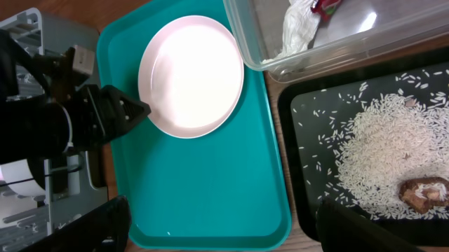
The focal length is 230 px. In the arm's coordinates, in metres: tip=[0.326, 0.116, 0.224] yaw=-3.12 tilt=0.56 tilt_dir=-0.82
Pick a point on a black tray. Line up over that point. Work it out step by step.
Black tray: at (424, 233)
Going straight down, the gripper lands at: (288, 147)
Error right in the picture ~ 0.144 m
Error up in the picture ~ -0.086 m
Picture right, in the arm's axes = (cos(yaw), sin(yaw)) = (cos(-3.12), sin(-3.12)) = (-1.000, -0.022)
Picture up, in the arm's axes = (-sin(yaw), cos(yaw)) = (0.022, -1.000)
Move = error right * picture right + error up * picture up = 0.144 * (-1.000, -0.022) + (-0.086) * (0.022, -1.000) = (-0.146, 0.083) m
New position = tip + move = (0.326, 0.116) + (-0.146, 0.083) = (0.180, 0.199) m
Length of the move = sqrt((-0.146)**2 + 0.083**2) = 0.168 m
Lined up to begin with (within 0.02 m)? 0.168 >= 0.02, so no
